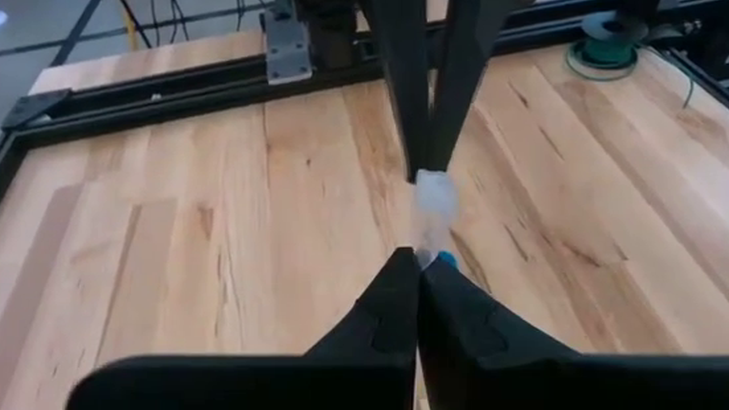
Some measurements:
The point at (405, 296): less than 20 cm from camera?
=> yes
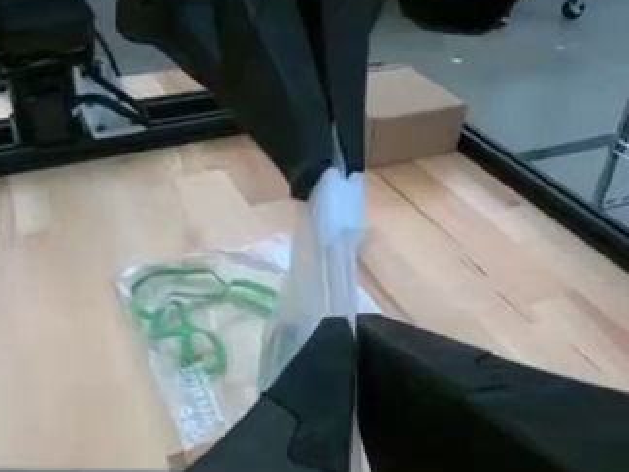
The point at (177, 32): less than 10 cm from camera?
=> no
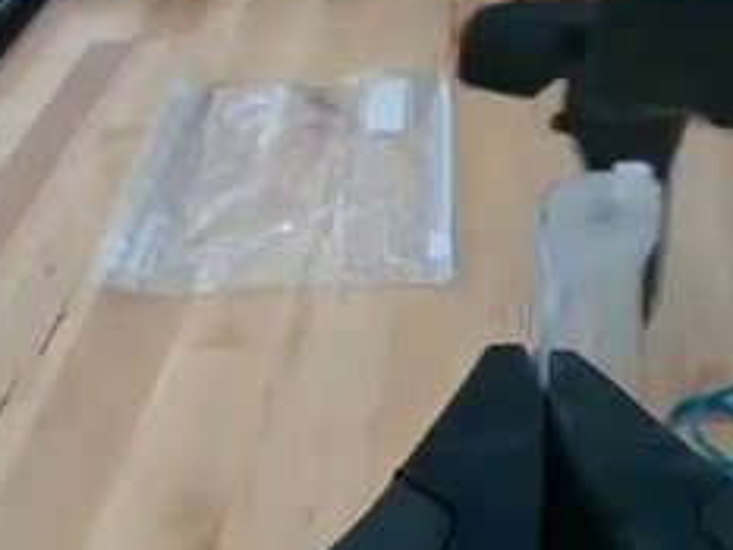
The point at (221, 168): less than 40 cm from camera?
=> no
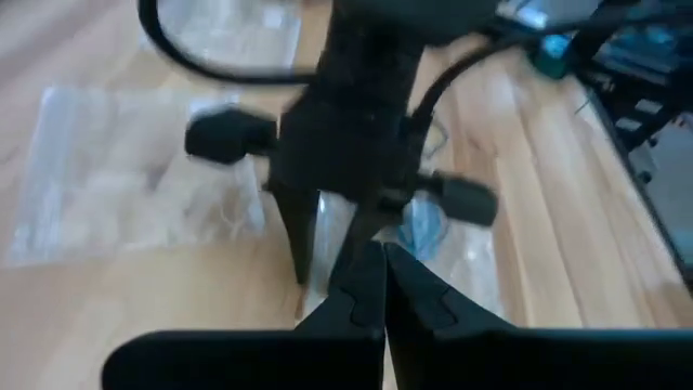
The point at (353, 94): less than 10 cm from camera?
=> no
